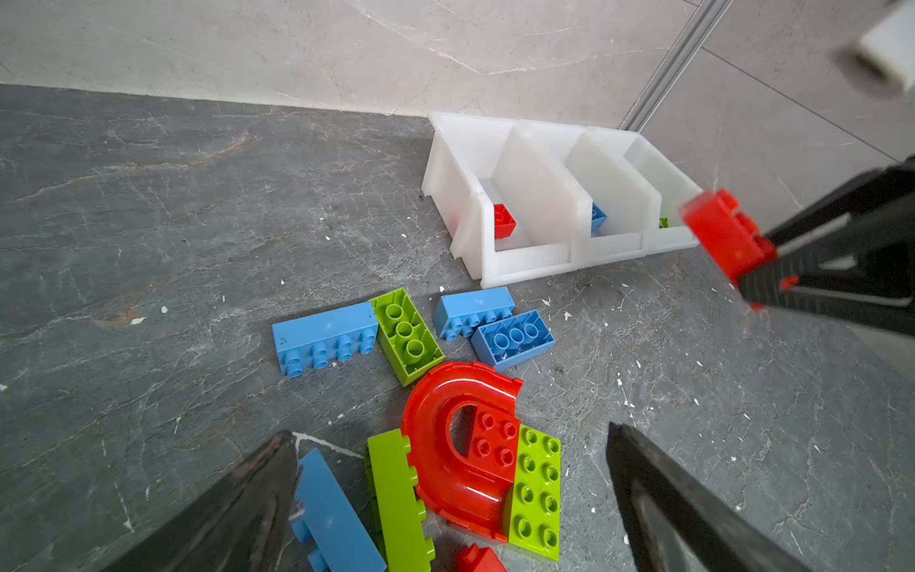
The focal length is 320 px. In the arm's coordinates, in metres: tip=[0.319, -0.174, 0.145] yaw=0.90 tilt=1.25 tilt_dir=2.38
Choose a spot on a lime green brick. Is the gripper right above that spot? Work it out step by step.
Lime green brick: at (405, 546)
Going straight down, the gripper lands at: (403, 519)
Error right in the picture: about 0.002 m
Error up in the picture: about -0.010 m
Picture right, in the arm's axes = (cos(yaw), sin(yaw)) = (cos(0.90), sin(0.90)) = (0.622, 0.783)
Picture up, in the arm's axes = (-sin(yaw), cos(yaw)) = (-0.783, 0.622)
Move = error right * picture right + error up * picture up = 0.002 * (0.622, 0.783) + (-0.010) * (-0.783, 0.622) = (0.009, -0.005) m
New position = tip + move = (0.319, -0.174) + (0.009, -0.005) = (0.328, -0.179) m
Length of the move = sqrt(0.009^2 + (-0.005)^2) = 0.010 m
Lined up (within 0.02 m)? 0.010 < 0.02, so yes
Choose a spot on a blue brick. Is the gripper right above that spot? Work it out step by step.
Blue brick: at (316, 338)
Going straight down, the gripper lands at: (403, 519)
Error right in the picture: about -0.066 m
Error up in the picture: about 0.087 m
Picture right, in the arm's axes = (cos(yaw), sin(yaw)) = (cos(0.90), sin(0.90)) = (0.622, 0.783)
Picture up, in the arm's axes = (-sin(yaw), cos(yaw)) = (-0.783, 0.622)
Move = error right * picture right + error up * picture up = -0.066 * (0.622, 0.783) + 0.087 * (-0.783, 0.622) = (-0.109, 0.002) m
New position = tip + move = (0.319, -0.174) + (-0.109, 0.002) = (0.210, -0.172) m
Length of the move = sqrt((-0.109)^2 + 0.002^2) = 0.109 m
Lined up (within 0.02 m)? 0.109 >= 0.02, so no
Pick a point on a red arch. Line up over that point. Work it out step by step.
Red arch: at (459, 489)
Going straight down, the gripper lands at: (403, 519)
Error right in the picture: about 0.035 m
Error up in the picture: about 0.017 m
Picture right, in the arm's axes = (cos(yaw), sin(yaw)) = (cos(0.90), sin(0.90)) = (0.622, 0.783)
Picture up, in the arm's axes = (-sin(yaw), cos(yaw)) = (-0.783, 0.622)
Move = error right * picture right + error up * picture up = 0.035 * (0.622, 0.783) + 0.017 * (-0.783, 0.622) = (0.008, 0.038) m
New position = tip + move = (0.319, -0.174) + (0.008, 0.038) = (0.327, -0.136) m
Length of the move = sqrt(0.008^2 + 0.038^2) = 0.039 m
Lined up before moving (within 0.02 m)? 0.039 >= 0.02, so no
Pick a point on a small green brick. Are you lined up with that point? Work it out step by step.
Small green brick: at (532, 503)
Going straight down, the gripper lands at: (403, 519)
Error right in the picture: about 0.078 m
Error up in the picture: about 0.011 m
Picture right, in the arm's axes = (cos(yaw), sin(yaw)) = (cos(0.90), sin(0.90)) = (0.622, 0.783)
Picture up, in the arm's axes = (-sin(yaw), cos(yaw)) = (-0.783, 0.622)
Move = error right * picture right + error up * picture up = 0.078 * (0.622, 0.783) + 0.011 * (-0.783, 0.622) = (0.040, 0.068) m
New position = tip + move = (0.319, -0.174) + (0.040, 0.068) = (0.359, -0.106) m
Length of the move = sqrt(0.040^2 + 0.068^2) = 0.079 m
Lined up (within 0.02 m)? 0.079 >= 0.02, so no
